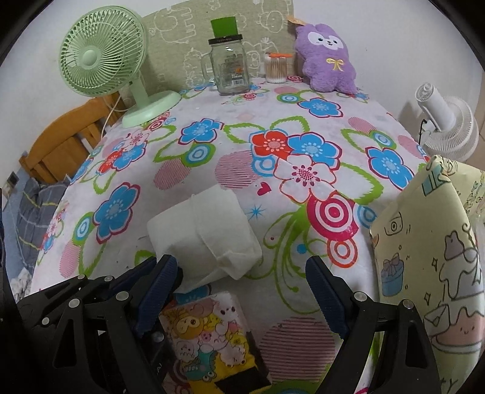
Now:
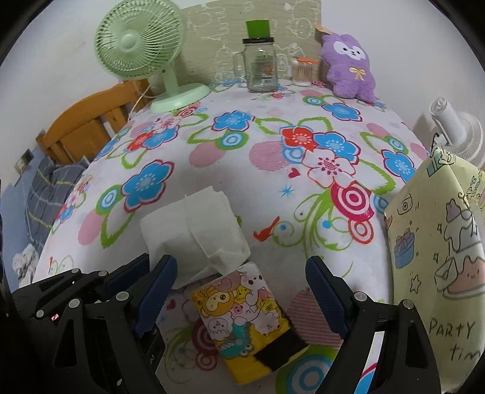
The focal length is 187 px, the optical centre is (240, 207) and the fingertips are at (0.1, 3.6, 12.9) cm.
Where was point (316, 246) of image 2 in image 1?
[289, 276]
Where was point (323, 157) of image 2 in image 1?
[298, 165]
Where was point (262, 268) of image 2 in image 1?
[235, 299]
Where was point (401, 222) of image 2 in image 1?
[389, 244]
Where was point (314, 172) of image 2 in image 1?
[287, 185]
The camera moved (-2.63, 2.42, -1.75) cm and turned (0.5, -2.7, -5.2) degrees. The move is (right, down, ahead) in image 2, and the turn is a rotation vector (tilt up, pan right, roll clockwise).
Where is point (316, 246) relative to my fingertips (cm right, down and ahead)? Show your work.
Same point in image 1: (289, 276)
Lens distortion: small
With the camera's turn undone = (289, 276) rotated by (-0.5, 2.7, 5.2) degrees = (292, 283)
Shift in y = 283 - 246 = 37 px
Pixels from centre = 283 - 207 = 76 px
Depth = (focal length · move down - pixels from centre · move ahead) / shift = (187 · 2.42 - 76 · (-1.75)) / 37 = (452.54 - (-133)) / 37 = 585.54 / 37 = 15.8 cm
Right of the camera ≈ 6.8 cm
Down from the camera ≈ 3.5 cm
From the fingertips = (right, down, depth) - fingertips = (6.8, 3.5, 15.8) - (0.1, 3.6, 12.9) = (6.7, -0.1, 2.9) cm
If I closed now, would that point be between the fingertips? no
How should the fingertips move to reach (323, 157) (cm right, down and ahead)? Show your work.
Same point in image 1: (298, 165)
Lens distortion: too large to triangulate
Estimated depth ≈ 21.5 cm
Right of the camera ≈ 10.4 cm
Down from the camera ≈ -6.4 cm
From the fingertips = (right, down, depth) - fingertips = (10.4, -6.4, 21.5) - (0.1, 3.6, 12.9) = (10.3, -10.0, 8.6) cm
If I closed now, would that point be between the fingertips? no
